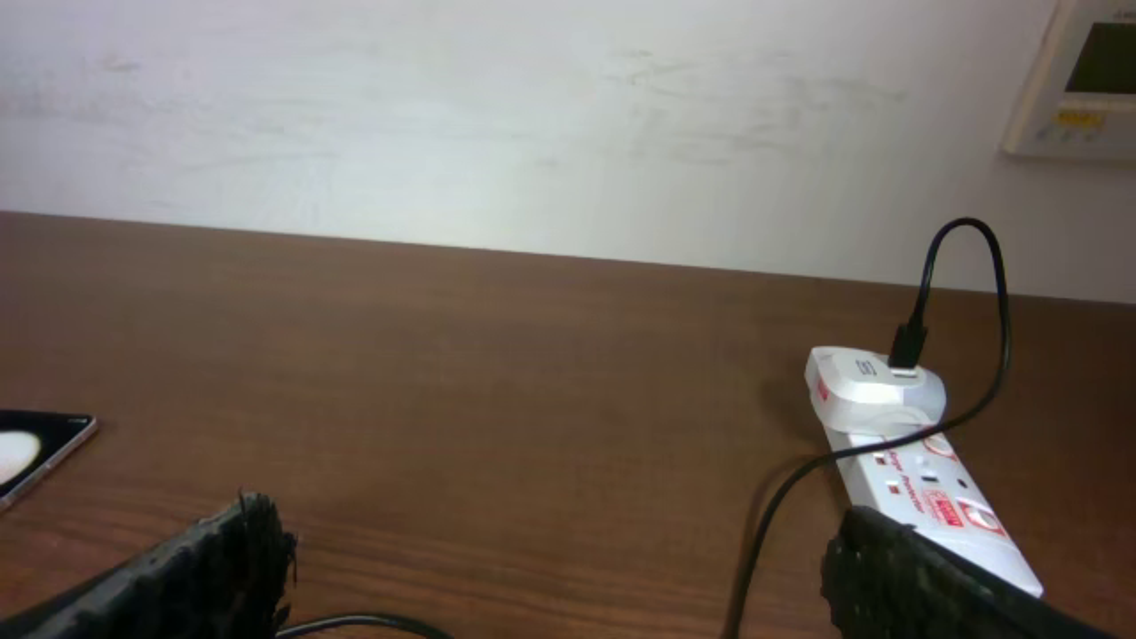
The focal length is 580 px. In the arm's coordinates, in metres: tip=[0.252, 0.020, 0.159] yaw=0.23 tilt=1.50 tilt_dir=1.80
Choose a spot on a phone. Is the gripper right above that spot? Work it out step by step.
Phone: at (41, 435)
Spot straight below the gripper: below the image
Gap right in the image ≈ -0.316 m
Gap up in the image ≈ 0.203 m
Image right, in the arm's axes = (cos(yaw), sin(yaw)) = (cos(0.23), sin(0.23)) = (0.974, 0.228)
Image up, in the arm's axes = (-sin(yaw), cos(yaw)) = (-0.228, 0.974)
Move = gap right · image right + gap up · image up = -0.316 · (0.974, 0.228) + 0.203 · (-0.228, 0.974) = (-0.354, 0.126) m
Goal = tip + move = (0.252, 0.020) + (-0.354, 0.126) = (-0.102, 0.146) m
Length of the move = √((-0.354)² + 0.126²) = 0.376 m
Lined up (within 0.02 m)? 0.376 ≥ 0.02, so no
